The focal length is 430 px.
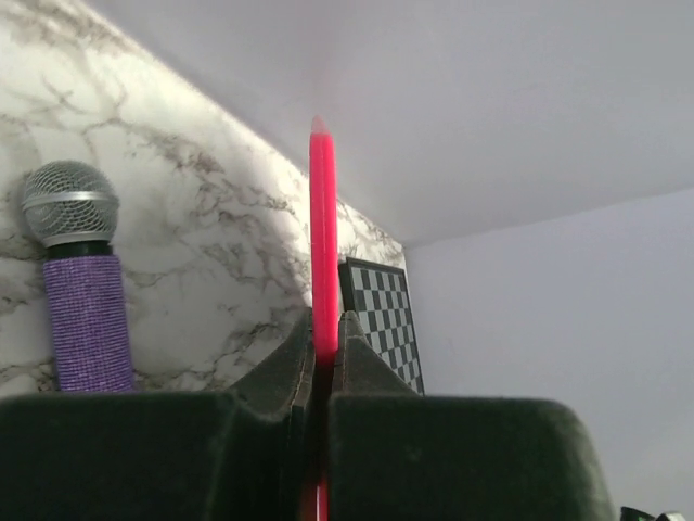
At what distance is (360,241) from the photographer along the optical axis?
0.80 m

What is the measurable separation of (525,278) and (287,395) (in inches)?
39.38

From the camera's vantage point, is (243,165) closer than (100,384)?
No

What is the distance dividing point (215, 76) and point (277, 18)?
0.329 feet

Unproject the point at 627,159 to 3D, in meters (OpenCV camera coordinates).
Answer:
(0.474, -0.182, 0.719)

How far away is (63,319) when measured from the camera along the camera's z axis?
24.5 cm

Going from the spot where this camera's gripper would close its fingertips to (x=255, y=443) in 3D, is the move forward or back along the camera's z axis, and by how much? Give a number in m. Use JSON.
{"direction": "back", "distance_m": 0.102}

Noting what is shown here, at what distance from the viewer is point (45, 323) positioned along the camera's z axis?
257 millimetres

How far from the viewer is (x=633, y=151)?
2.276 ft

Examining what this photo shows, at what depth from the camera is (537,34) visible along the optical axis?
0.42m

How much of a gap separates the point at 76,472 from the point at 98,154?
0.34 m

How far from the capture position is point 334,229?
97 mm

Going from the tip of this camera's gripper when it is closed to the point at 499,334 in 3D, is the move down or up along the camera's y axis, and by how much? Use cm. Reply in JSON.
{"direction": "down", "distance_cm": 14.2}

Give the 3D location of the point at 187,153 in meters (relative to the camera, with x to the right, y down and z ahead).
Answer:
(-0.156, -0.107, 0.404)

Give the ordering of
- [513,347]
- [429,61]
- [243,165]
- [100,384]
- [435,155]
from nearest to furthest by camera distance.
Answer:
[100,384]
[429,61]
[243,165]
[435,155]
[513,347]

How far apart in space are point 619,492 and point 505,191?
0.64m

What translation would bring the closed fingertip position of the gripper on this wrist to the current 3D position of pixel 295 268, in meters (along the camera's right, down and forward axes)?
(-0.064, -0.015, 0.402)

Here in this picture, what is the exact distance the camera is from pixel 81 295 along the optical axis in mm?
247

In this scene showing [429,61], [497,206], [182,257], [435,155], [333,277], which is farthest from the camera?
[497,206]

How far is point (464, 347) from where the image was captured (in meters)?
1.01

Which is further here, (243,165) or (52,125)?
(243,165)

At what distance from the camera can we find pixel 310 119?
1.715 ft

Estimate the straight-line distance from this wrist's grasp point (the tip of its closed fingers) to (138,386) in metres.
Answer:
0.23

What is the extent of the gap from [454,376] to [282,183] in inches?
26.29

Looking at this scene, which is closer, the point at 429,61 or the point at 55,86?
the point at 55,86

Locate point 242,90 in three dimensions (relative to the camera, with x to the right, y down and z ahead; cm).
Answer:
(-11.7, -19.0, 45.9)

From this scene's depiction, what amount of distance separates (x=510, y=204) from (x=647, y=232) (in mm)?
316
